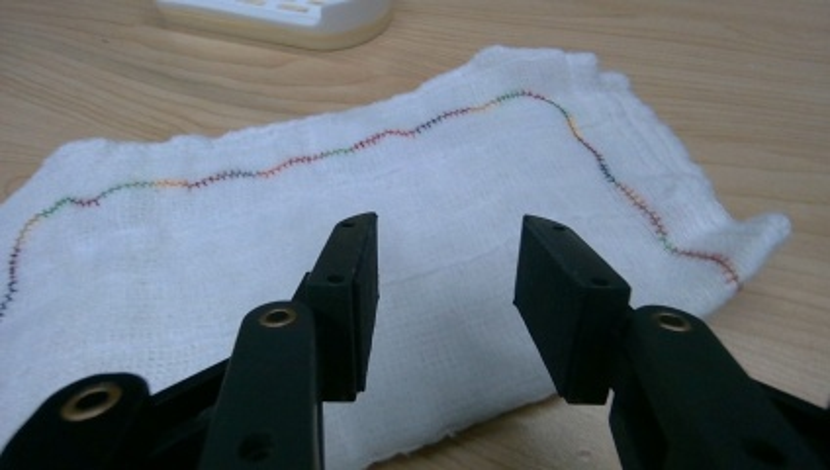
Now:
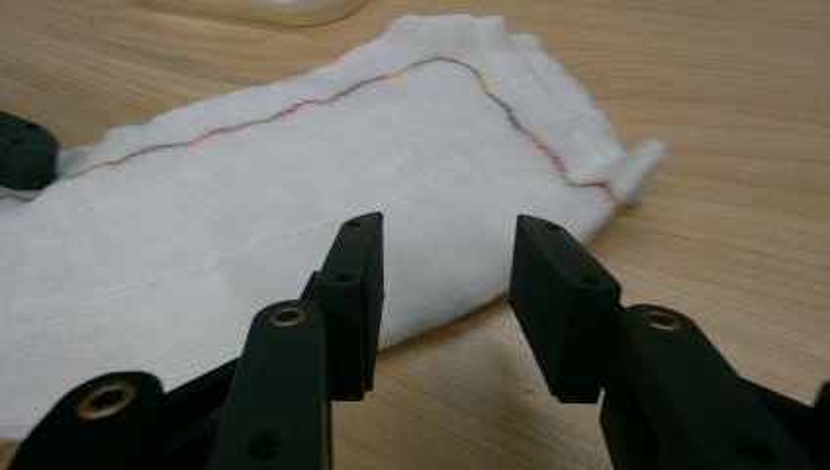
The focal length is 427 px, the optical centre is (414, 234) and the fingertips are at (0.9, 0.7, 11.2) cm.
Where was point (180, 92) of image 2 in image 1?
[200, 118]
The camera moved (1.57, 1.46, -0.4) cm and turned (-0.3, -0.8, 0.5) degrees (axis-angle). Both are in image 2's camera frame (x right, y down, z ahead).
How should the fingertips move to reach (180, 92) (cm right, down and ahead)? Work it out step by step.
Same point in image 1: (200, 118)
Lens distortion: small
Corrected for the turn = (200, 118) rotated by (0.3, 0.8, -0.5) degrees = (206, 118)
Disparity in x = 206 - 180 = 26 px
Pixels from centre = 206 - 414 = -208 px
Depth = (focal length * move right - pixels from centre * move ahead) / disparity = (427 * 1.57 - (-208) * (-0.4)) / 26 = (670.39 - 83.2) / 26 = 587.19 / 26 = 22.6 cm
Right of the camera = (x - centre x) * depth / focal length = (180 - 414) * 22.6 / 427 = -12.4 cm
Down from the camera = (y - centre y) * depth / focal length = (92 - 234) * 22.6 / 427 = -7.5 cm
Offset = (right, down, depth) - fingertips = (-12.4, -7.5, 22.6) - (0.9, 0.7, 11.2) = (-13.3, -8.2, 11.4) cm
If I closed now, would that point be between the fingertips? no
